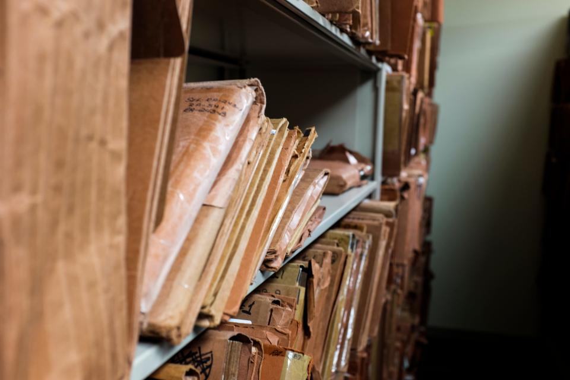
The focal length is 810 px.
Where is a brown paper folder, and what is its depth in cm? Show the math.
Location: (199, 243)
Edge pixels: (162, 336), (262, 88)
Size in the image = √((262 − 162)² + (336 − 88)²) = 267 px
True size ≈ 33.0 cm
Distance = focal length × true size / size in the image = 810 × 33.0 / 267 = 100.1 cm
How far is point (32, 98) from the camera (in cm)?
69.4
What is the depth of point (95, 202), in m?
0.767
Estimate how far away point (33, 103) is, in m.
0.695
